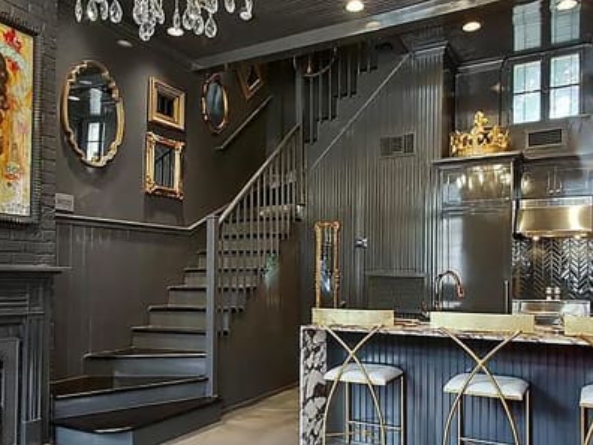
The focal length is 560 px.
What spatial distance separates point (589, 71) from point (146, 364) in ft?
19.8

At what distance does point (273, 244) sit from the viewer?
21.4 feet

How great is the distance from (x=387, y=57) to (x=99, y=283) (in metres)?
4.79

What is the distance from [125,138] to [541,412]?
15.1ft

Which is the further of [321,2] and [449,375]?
[321,2]

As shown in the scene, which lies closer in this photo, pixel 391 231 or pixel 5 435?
pixel 5 435

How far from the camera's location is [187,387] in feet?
16.6

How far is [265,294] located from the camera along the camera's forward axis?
6245 millimetres

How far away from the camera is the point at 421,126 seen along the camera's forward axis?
7.40 metres

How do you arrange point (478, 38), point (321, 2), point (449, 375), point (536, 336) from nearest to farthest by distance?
point (536, 336) < point (449, 375) < point (321, 2) < point (478, 38)

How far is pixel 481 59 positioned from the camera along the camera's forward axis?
752cm

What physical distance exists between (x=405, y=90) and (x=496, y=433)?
4.84 m

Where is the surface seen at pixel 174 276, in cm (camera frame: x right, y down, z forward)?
(-141, 63, 642)

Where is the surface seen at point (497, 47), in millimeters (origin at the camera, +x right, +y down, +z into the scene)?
(2467, -2134, 7147)

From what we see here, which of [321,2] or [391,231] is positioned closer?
[321,2]

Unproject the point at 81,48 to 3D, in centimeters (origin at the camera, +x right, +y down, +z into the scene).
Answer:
(-205, -164, 540)

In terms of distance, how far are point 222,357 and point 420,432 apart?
2.09 meters

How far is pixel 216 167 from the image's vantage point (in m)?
7.32

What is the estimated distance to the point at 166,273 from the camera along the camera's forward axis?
6309mm

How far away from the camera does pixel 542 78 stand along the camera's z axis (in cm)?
716

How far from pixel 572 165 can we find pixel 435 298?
2.22 m

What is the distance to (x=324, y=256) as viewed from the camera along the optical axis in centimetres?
758

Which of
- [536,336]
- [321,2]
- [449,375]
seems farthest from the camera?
[321,2]
